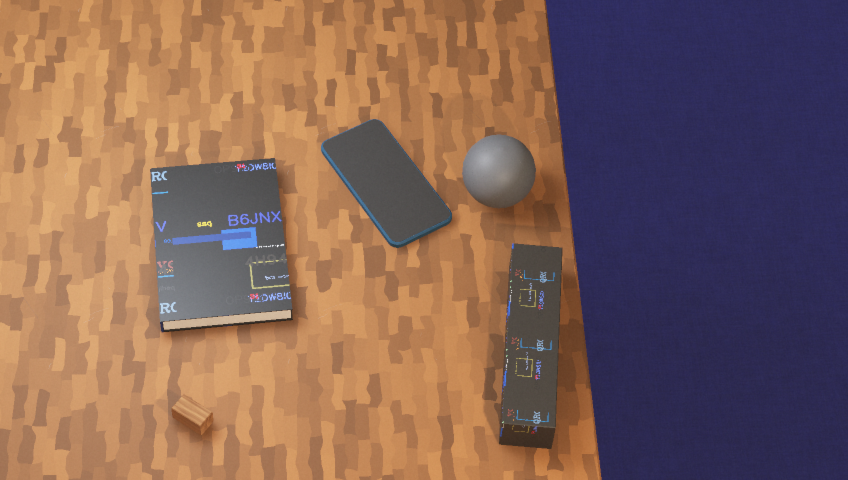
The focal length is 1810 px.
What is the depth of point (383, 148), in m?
1.768
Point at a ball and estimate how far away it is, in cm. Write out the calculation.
Location: (499, 171)
Opposite edges: (462, 171), (535, 171)
Size in the image = 535 - 462 = 73 px
Physical size ≈ 6.9 cm
Distance from the camera = focal length × physical size / size in the image = 1810 × 6.9 / 73 = 171.1 cm
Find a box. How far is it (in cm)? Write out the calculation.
Location: (531, 347)
Opposite edges: (505, 344), (558, 347)
Size in the image = √((558 - 505)² + (347 - 344)²) = 53 px
Physical size ≈ 4.7 cm
Distance from the camera = focal length × physical size / size in the image = 1810 × 4.7 / 53 = 160.5 cm
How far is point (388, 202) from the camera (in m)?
1.730
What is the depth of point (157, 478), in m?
1.561
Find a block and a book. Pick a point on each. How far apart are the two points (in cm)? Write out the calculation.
Block: pixel (192, 414), depth ≈ 157.8 cm
Book: pixel (219, 245), depth ≈ 168.1 cm
Gap across the image ≈ 14.7 cm
Depth gap = 168.1 - 157.8 = 10.3 cm
Distance = √(gap across the image² + depth gap²) = √(14.7² + 10.3²) = 17.9 cm
